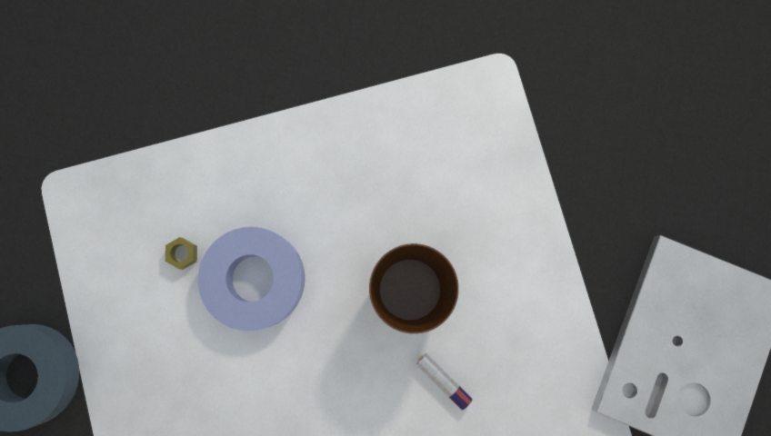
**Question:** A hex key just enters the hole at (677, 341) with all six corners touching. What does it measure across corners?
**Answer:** 0.7 centimetres

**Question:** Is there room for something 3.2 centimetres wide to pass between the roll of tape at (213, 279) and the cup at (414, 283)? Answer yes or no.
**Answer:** yes

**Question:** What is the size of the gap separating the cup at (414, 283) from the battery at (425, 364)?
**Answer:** 2.2 centimetres

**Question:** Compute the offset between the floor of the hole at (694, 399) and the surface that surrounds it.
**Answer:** 0.4 centimetres

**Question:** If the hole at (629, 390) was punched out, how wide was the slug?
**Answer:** 1.0 centimetres

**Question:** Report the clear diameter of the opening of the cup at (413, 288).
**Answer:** 5.2 centimetres

